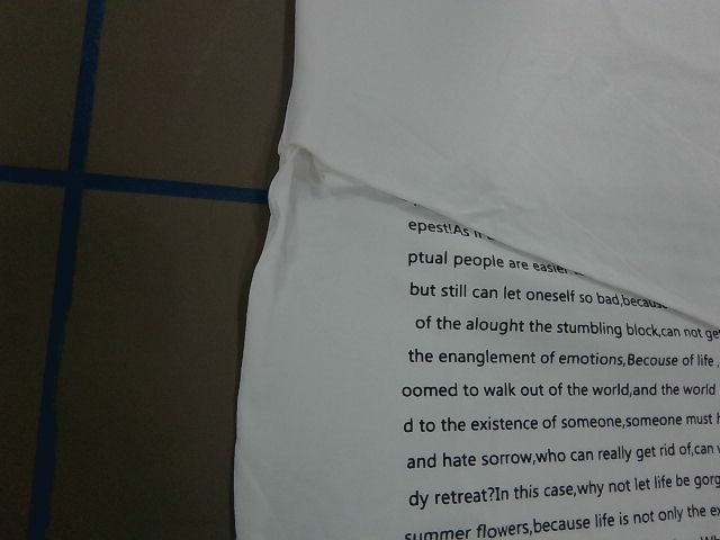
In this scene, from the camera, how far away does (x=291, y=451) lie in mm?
318

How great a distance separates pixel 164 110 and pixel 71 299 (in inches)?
5.14

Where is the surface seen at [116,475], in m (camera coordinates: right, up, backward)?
(-0.136, -0.113, -0.291)

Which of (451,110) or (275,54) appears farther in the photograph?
(451,110)

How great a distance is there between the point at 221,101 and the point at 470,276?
0.207 m

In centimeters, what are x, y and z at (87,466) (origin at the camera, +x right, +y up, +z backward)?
(-15.1, -10.7, -28.8)

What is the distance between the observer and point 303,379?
1.076ft

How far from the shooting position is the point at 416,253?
36.5 cm

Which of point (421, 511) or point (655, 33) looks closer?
point (421, 511)

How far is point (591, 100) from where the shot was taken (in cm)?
43.1

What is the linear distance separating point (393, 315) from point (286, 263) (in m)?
0.079

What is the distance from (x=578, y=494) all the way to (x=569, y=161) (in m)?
0.248

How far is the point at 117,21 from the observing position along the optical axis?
0.336 meters

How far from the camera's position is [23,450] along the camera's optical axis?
28.1 centimetres

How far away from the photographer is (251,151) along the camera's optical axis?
0.346 meters

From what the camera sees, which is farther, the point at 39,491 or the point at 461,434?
the point at 461,434

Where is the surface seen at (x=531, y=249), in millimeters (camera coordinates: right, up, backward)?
(127, 18, -389)

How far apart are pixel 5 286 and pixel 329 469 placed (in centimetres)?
21.5

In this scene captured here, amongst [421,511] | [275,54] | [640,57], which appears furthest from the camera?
[640,57]

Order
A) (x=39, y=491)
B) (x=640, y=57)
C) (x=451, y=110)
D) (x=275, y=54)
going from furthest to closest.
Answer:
(x=640, y=57)
(x=451, y=110)
(x=275, y=54)
(x=39, y=491)

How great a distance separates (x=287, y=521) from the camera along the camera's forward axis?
310 mm

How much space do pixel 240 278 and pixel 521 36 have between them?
0.979 ft

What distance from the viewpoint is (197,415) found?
30.8 centimetres
